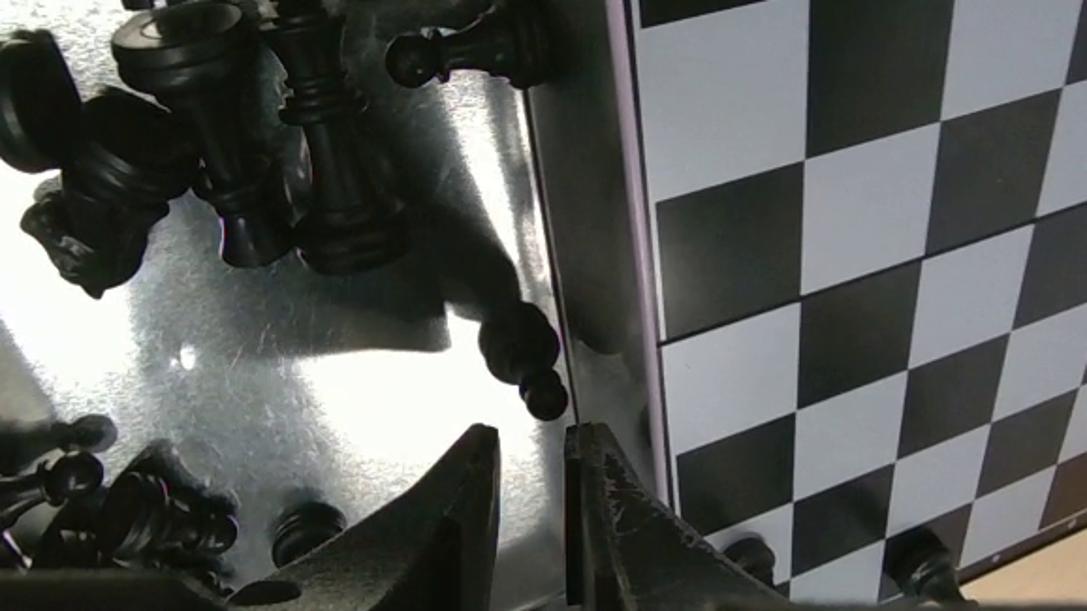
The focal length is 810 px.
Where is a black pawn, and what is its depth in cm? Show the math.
Location: (504, 44)
Endpoints: (397, 39), (553, 39)
Apparent span = 553 − 397 = 156 px
True span ≈ 2.4 cm
Distance = focal length × true span ÷ apparent span = 810 × 2.4 ÷ 156 = 12.5 cm
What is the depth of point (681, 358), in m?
0.17
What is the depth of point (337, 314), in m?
0.15
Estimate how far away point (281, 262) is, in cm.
14.3
